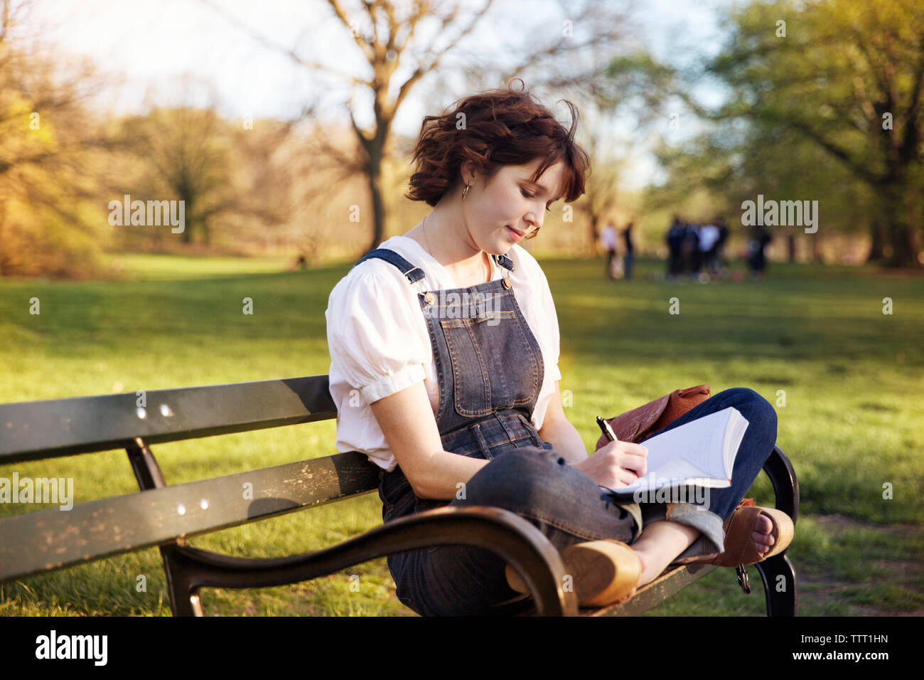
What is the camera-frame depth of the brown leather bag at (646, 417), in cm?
252.5
